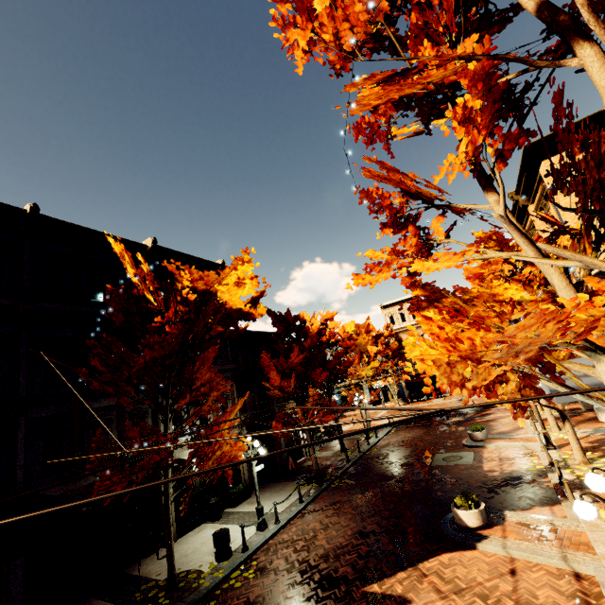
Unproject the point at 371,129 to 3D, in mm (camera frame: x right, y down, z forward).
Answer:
(1913, -4776, 8328)

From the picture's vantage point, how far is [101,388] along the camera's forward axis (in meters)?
9.76

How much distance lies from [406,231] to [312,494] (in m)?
13.6

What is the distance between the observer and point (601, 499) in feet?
13.4

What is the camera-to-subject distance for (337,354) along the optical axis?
22891 mm

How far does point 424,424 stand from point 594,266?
1007 inches

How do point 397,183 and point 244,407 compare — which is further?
point 244,407

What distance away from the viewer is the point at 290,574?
9.45m

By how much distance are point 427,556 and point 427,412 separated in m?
9.50

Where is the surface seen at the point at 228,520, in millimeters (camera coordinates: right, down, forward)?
(-3515, 10321, 14328)

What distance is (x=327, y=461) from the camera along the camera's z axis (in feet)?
68.3

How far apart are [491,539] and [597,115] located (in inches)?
681

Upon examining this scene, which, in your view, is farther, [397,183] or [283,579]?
[283,579]

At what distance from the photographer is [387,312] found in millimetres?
45312

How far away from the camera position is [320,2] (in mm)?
5219

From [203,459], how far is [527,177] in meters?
20.9

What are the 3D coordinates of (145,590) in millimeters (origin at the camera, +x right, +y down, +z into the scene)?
(-5207, 9523, 10008)

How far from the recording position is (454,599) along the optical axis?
7.14m

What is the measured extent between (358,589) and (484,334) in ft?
27.6

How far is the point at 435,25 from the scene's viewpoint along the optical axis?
614 centimetres

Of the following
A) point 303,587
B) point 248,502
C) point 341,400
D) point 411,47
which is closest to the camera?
point 411,47

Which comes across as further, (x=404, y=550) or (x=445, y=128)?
(x=404, y=550)

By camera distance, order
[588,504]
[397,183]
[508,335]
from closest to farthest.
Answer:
[508,335] < [588,504] < [397,183]
